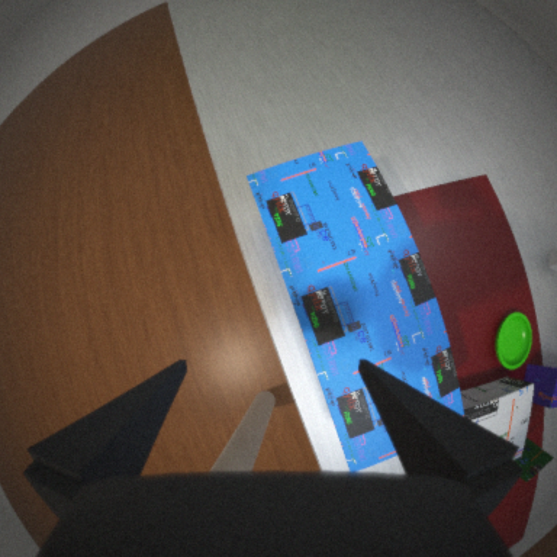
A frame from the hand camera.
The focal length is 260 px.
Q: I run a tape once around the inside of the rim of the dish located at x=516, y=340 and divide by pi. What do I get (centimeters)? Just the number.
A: 5.4
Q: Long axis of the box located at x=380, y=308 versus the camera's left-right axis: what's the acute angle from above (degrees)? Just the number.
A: 71
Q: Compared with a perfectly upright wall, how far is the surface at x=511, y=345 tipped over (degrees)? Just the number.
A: 90
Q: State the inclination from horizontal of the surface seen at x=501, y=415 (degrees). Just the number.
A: 0
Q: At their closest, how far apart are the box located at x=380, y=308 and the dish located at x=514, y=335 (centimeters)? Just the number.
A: 9.2
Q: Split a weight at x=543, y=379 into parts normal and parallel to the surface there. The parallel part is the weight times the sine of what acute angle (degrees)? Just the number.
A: 90
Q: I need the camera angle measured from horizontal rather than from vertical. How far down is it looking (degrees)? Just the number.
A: 80
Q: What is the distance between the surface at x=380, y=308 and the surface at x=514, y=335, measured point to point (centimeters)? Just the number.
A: 20.9
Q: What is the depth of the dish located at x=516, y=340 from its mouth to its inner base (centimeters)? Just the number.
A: 0.9
